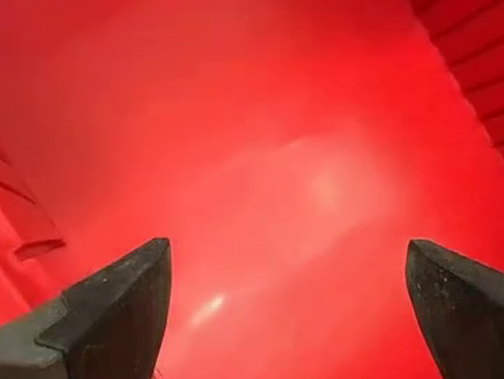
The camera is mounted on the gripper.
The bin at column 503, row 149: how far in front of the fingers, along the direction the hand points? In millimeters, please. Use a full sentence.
The remaining forward travel before the fingers are even with the bin at column 503, row 149 is 220 mm.

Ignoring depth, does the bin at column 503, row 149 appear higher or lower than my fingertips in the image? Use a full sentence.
In the image, the bin at column 503, row 149 appears higher than the fingertips.

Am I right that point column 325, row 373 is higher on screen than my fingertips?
No.

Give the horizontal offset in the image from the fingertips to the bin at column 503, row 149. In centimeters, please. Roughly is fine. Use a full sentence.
Lining my fingers up with the bin at column 503, row 149 takes a sideways move of 18 cm to the right.

